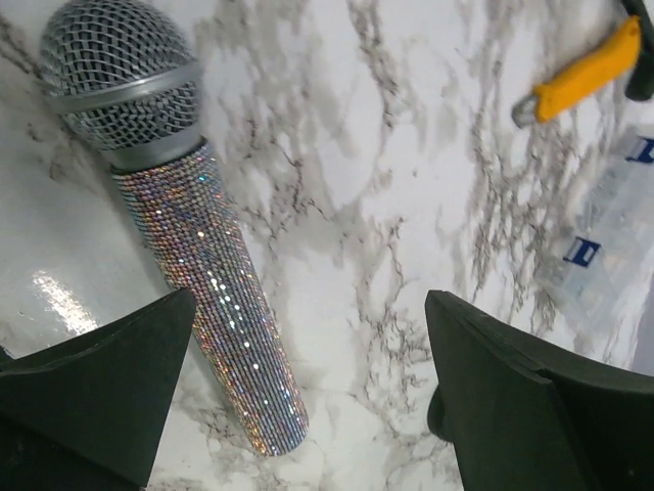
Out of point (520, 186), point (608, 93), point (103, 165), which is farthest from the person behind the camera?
point (608, 93)

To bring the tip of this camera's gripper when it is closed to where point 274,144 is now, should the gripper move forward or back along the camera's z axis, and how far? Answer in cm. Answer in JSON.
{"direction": "forward", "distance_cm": 5.7}

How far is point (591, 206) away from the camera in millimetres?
422

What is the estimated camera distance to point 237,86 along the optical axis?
7.35 inches

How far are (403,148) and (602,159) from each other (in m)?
0.280

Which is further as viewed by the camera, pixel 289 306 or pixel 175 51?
pixel 289 306

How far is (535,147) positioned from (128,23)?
12.57 inches

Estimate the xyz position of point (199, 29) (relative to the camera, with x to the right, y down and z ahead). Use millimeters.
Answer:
(-56, -94, 170)

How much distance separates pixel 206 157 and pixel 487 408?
0.127m

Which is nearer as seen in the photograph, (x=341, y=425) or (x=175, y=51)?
(x=175, y=51)

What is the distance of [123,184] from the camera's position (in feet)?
0.473

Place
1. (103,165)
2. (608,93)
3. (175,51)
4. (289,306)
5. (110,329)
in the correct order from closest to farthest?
(110,329) < (175,51) < (103,165) < (289,306) < (608,93)

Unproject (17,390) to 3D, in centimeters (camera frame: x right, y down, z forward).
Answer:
(-5.0, 2.3, 6.4)

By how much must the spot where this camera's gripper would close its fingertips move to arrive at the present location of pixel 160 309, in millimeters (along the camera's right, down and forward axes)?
(-44, -1, -29)

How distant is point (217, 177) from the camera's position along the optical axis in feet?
0.536

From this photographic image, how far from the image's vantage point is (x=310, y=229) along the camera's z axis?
23.7 cm

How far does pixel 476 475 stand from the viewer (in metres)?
0.102

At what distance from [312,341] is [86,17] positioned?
0.208m

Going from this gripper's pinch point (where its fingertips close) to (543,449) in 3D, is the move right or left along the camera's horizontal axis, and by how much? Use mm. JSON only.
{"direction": "right", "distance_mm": 45}

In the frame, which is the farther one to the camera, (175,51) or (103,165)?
(103,165)

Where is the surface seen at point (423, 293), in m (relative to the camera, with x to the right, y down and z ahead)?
(0.074, 0.034, 0.317)

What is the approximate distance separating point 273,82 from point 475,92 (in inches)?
6.02

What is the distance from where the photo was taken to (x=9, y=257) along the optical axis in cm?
16.0

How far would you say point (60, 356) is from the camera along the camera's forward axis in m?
0.084

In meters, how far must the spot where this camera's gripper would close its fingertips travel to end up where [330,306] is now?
0.119

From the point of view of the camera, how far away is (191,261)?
0.532 ft

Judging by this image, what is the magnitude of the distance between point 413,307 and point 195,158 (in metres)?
0.220
